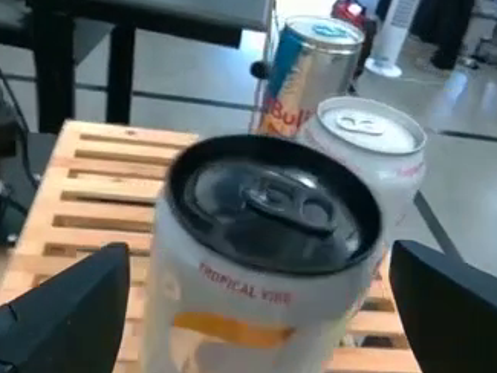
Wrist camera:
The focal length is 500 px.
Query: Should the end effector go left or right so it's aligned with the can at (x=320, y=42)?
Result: Right
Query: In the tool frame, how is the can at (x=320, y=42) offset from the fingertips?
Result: Right 5.2 centimetres, up 2.4 centimetres and forward 22.0 centimetres
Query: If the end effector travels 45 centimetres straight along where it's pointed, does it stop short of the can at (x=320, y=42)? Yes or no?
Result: No
